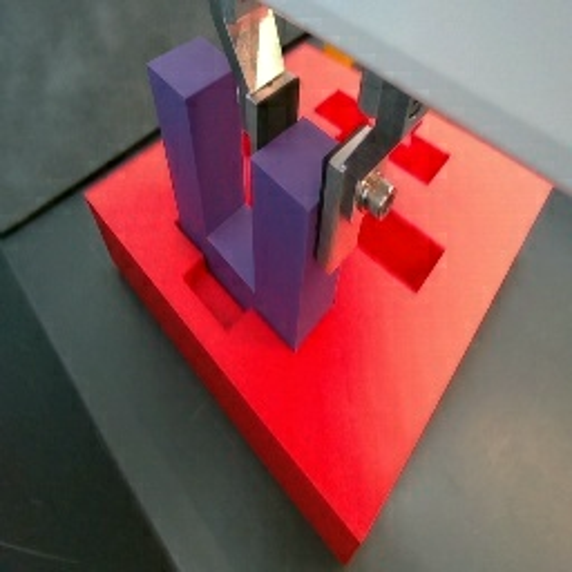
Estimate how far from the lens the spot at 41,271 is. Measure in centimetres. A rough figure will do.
The camera is 28 cm from the spot at 41,271.
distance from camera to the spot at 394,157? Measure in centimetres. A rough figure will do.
Estimated at 29 cm.
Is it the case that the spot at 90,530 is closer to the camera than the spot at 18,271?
Yes.
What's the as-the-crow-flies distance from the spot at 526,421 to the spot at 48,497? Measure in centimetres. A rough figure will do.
~26 cm
